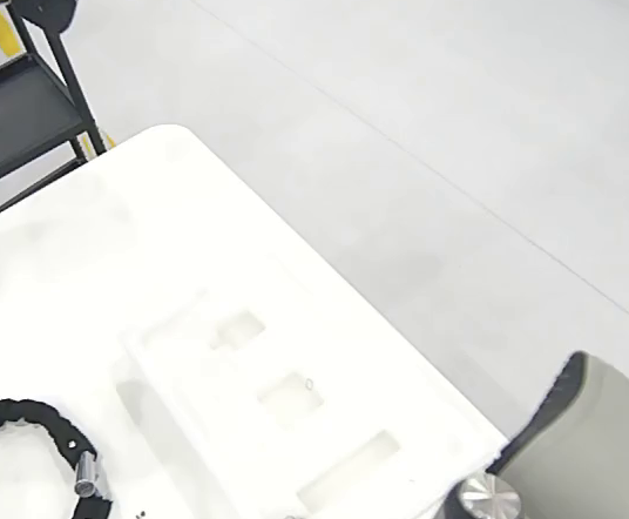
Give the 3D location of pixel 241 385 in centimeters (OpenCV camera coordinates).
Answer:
(-7.0, 11.8, 51.4)

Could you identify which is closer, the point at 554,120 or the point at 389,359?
the point at 389,359

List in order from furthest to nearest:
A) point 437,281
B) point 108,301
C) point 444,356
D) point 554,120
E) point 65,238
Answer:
point 554,120 > point 437,281 > point 444,356 > point 65,238 > point 108,301

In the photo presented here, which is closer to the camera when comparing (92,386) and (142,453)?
(142,453)

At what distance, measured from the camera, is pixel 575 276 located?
1275 mm

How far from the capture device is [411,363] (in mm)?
520

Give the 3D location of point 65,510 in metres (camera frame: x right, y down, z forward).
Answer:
(-0.234, 0.236, 0.471)

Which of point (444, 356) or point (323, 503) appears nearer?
point (323, 503)

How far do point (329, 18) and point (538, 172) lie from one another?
2.747 feet

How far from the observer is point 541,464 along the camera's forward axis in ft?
0.275

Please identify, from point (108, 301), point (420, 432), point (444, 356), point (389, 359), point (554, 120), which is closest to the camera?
point (420, 432)

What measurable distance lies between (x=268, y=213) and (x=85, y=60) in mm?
1520

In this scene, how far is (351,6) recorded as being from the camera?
1.888m

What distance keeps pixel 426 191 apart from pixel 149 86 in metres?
0.910

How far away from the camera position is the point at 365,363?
524 mm

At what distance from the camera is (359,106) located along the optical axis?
161.2 centimetres

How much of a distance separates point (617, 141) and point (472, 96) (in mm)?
362

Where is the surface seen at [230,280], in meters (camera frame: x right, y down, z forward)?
(-0.090, 0.022, 0.586)

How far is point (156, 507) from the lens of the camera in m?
0.473

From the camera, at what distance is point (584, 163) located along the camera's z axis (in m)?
1.456

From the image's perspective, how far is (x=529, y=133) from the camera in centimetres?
152.2

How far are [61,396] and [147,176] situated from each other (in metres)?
0.304

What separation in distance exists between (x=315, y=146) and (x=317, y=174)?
0.101 meters
